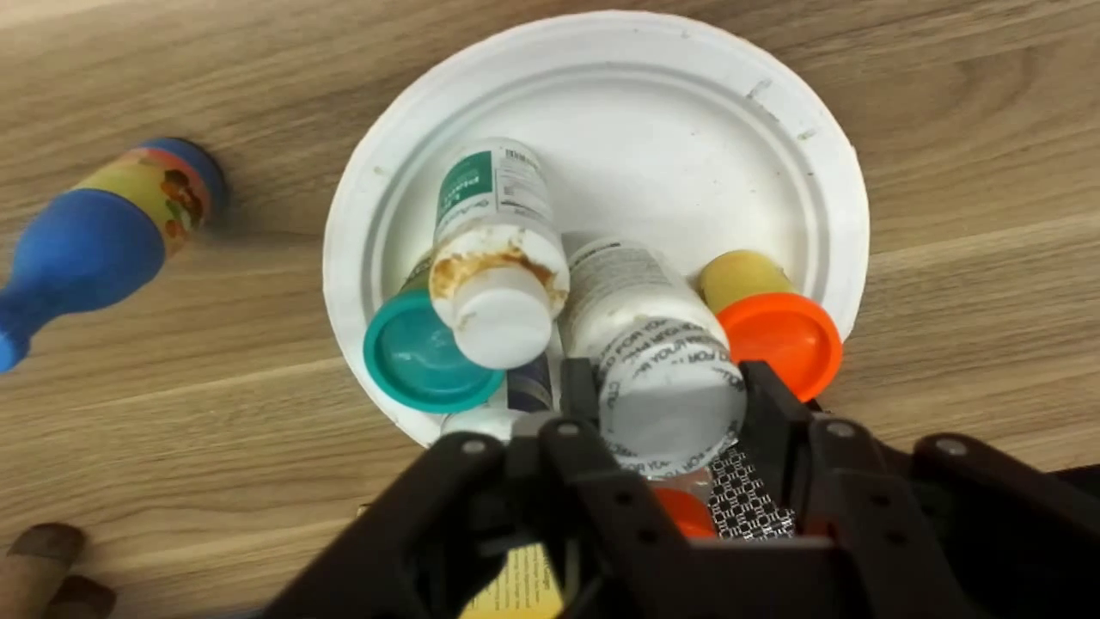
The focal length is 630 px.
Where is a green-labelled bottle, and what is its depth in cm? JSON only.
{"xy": [499, 250], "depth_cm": 17.7}
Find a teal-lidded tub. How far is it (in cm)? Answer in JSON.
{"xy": [432, 355], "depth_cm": 22.6}
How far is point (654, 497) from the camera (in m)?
0.097
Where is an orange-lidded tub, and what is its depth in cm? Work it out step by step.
Location: (777, 336)
Opposite edges: (706, 266), (830, 382)
Span in pixels = √((830 − 706)² + (382 − 266)²) = 170 px
Real span ≈ 6.7 cm
Distance from the camera = focal length × real span ÷ span in pixels = 630 × 6.7 ÷ 170 = 24.8 cm
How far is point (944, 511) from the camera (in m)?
0.115
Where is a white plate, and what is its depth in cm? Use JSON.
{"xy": [670, 145], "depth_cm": 24.2}
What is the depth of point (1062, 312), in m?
0.301
